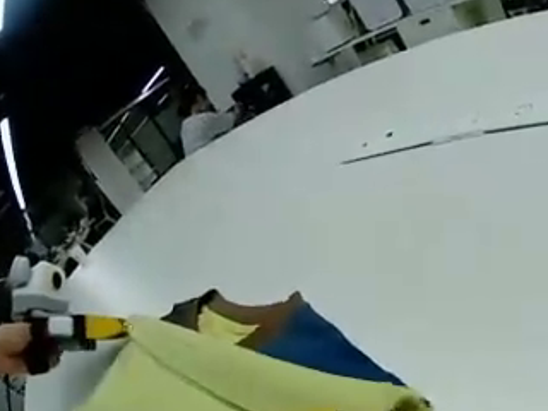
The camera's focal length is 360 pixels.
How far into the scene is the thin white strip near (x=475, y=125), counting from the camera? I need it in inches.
11.7 in
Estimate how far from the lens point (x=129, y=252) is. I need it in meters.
0.815 m
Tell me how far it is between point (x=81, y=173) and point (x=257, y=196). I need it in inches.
226.5 in
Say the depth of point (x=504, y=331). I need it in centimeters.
13.4 cm
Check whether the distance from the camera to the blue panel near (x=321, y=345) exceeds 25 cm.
Nope
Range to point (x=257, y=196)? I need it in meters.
0.510 m
